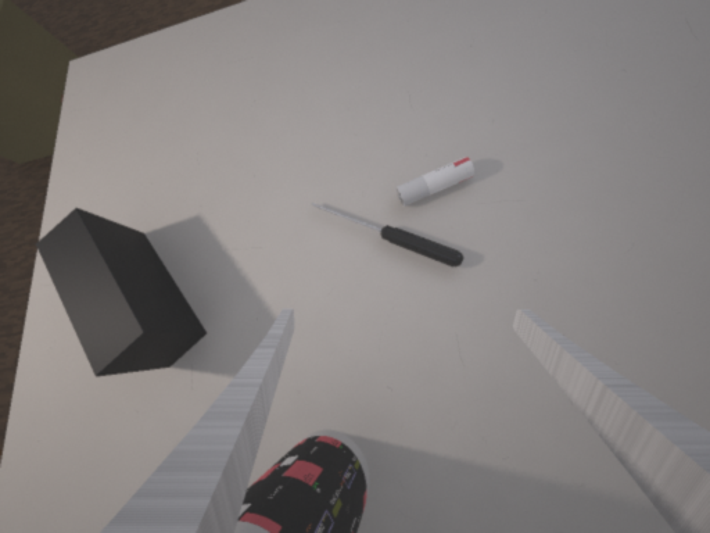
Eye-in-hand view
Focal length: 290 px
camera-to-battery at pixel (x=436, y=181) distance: 24.9 centimeters
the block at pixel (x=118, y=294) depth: 22.6 centimeters
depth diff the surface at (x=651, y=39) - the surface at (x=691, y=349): 5.5 centimeters
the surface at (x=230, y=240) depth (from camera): 29.8 centimeters
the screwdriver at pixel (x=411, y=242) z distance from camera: 24.6 centimeters
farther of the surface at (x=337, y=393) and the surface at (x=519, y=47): the surface at (x=519, y=47)
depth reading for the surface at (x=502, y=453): 21.0 centimeters
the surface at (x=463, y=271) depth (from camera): 24.4 centimeters
